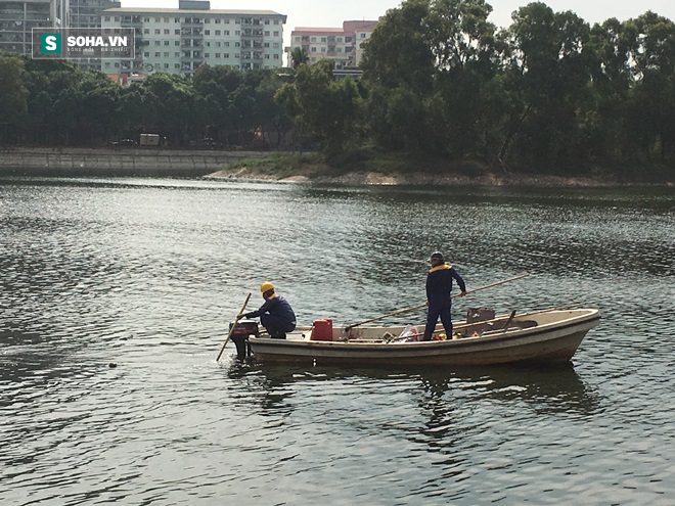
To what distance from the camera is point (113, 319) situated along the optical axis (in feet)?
109

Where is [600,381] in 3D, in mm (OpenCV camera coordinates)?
(6686, 3272, 25422)

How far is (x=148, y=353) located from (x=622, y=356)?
13.4 meters

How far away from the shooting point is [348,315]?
113 ft

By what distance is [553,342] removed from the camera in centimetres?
2605

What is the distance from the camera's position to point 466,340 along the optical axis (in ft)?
84.6

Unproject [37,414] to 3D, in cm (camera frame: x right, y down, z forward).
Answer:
(-657, 354, 2191)

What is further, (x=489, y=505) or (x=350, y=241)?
(x=350, y=241)

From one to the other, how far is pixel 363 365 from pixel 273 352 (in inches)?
94.7

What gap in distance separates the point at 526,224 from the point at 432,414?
51012 millimetres

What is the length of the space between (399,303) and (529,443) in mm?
17041

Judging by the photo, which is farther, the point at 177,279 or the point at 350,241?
the point at 350,241

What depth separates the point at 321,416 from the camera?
22.1 metres

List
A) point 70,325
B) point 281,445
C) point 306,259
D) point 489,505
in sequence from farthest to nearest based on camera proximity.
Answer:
1. point 306,259
2. point 70,325
3. point 281,445
4. point 489,505

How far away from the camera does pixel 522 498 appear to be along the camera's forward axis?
57.5 feet

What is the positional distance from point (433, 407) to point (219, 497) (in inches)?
280

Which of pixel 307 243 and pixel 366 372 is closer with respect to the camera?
pixel 366 372

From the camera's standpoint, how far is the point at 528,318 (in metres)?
27.8

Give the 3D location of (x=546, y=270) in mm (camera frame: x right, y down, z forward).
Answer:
(9896, 823, 47375)

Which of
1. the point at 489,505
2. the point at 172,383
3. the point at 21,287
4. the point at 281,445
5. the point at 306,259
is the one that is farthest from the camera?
the point at 306,259

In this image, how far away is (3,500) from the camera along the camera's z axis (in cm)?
1709

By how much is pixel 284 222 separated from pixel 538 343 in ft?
151

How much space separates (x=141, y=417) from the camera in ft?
71.9
